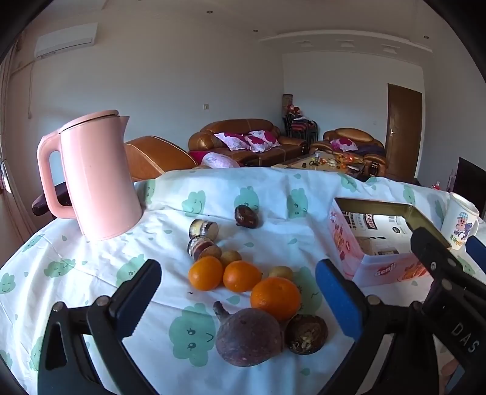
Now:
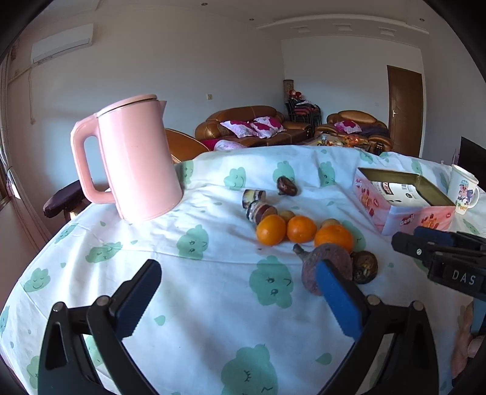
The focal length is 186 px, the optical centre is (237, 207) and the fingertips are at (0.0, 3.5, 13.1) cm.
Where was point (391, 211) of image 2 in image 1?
[363, 261]
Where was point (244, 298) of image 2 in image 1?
[161, 346]
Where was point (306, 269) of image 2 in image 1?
[218, 337]
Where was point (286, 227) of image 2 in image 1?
[222, 272]
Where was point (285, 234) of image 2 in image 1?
[220, 280]
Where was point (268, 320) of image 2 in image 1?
[178, 376]
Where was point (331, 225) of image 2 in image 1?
[275, 278]
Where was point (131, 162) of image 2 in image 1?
[87, 181]
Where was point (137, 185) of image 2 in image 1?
[93, 205]
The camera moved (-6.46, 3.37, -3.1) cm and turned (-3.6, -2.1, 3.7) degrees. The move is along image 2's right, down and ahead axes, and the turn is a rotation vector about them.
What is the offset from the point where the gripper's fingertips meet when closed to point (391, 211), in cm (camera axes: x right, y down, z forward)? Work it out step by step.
Same point in image 1: (363, 261)
Lens distortion: too large to triangulate
Estimated depth ≈ 19.0 cm
Right of the camera ≈ 21.0 cm
Down from the camera ≈ 0.5 cm
Offset = (right, down, depth) − fingertips = (21.0, 0.5, 19.0) − (0.0, 3.5, 13.1) = (21.0, -3.0, 5.9) cm
Between the fingers? no
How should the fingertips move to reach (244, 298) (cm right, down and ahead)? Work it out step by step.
Same point in image 1: (161, 346)
Lens distortion: too large to triangulate
Estimated depth ≈ 16.5 cm
Right of the camera ≈ 0.7 cm
Down from the camera ≈ 8.8 cm
Offset = (right, down, depth) − fingertips = (0.7, 8.8, 16.5) − (0.0, 3.5, 13.1) = (0.7, 5.3, 3.4) cm
Between the fingers? no
